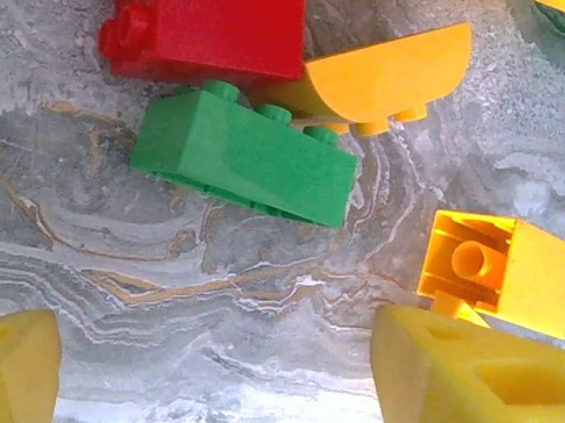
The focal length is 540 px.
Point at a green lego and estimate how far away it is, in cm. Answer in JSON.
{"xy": [247, 150], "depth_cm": 12.2}
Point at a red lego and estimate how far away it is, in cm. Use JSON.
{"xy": [206, 0], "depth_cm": 11.9}
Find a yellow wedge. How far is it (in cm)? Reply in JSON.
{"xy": [383, 75], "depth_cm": 14.2}
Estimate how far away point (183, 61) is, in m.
0.12
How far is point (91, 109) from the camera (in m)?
0.14
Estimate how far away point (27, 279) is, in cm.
13.0
